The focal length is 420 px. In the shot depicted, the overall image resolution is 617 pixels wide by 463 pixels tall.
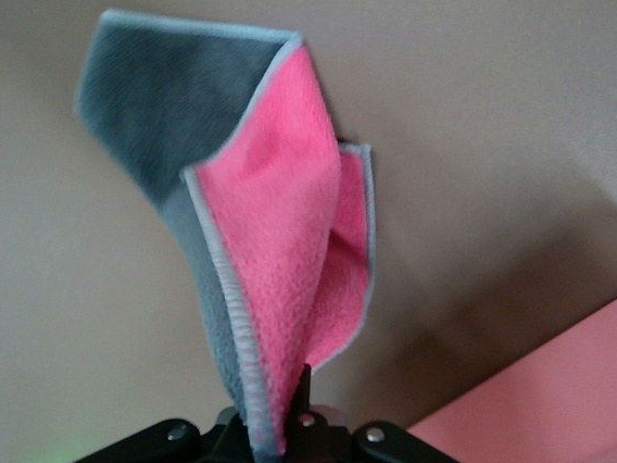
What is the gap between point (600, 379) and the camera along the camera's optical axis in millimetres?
203

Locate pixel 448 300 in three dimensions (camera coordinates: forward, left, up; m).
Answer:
(0.260, -0.087, -0.043)

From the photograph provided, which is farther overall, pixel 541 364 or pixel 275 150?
pixel 541 364

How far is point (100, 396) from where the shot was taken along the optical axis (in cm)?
37.1

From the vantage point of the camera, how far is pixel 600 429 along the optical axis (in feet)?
0.60

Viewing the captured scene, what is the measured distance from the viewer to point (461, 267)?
249mm

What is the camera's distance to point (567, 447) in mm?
191

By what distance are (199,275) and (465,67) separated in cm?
16.1

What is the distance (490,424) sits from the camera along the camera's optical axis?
24.2cm

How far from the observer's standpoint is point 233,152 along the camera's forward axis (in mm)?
219

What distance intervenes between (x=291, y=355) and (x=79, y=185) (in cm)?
22.1

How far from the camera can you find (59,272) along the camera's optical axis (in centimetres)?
31.9

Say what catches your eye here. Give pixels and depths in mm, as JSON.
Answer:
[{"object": "cloth", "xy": [262, 223], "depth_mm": 168}]

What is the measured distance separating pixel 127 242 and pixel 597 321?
299mm

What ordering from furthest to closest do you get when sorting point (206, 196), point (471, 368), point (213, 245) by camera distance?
point (471, 368) → point (206, 196) → point (213, 245)

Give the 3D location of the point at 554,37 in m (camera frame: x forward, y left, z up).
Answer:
(0.192, -0.115, 0.090)

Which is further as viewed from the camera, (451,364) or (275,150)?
(451,364)

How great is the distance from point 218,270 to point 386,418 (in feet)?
0.75
